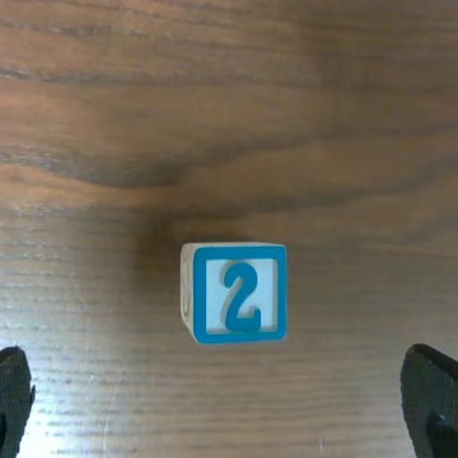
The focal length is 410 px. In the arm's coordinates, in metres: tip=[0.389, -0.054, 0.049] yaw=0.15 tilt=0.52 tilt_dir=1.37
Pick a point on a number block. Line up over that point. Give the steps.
Number block: pixel (232, 272)
Where the gripper would land: (179, 330)
Error right in the image ≈ 0.012 m
Error up in the image ≈ 0.022 m
Image right, in the arm's axes = (cos(yaw), sin(yaw)) = (cos(0.15), sin(0.15)) = (0.989, 0.149)
Image up, in the arm's axes = (-sin(yaw), cos(yaw)) = (-0.149, 0.989)
Move = error right * image right + error up * image up = 0.012 * (0.989, 0.149) + 0.022 * (-0.149, 0.989) = (0.009, 0.024) m
Goal = tip + move = (0.389, -0.054) + (0.009, 0.024) = (0.398, -0.030) m
Distance to move = sqrt(0.009^2 + 0.024^2) = 0.026 m
Lined up to begin with (within 0.02 m)? 0.026 >= 0.02, so no
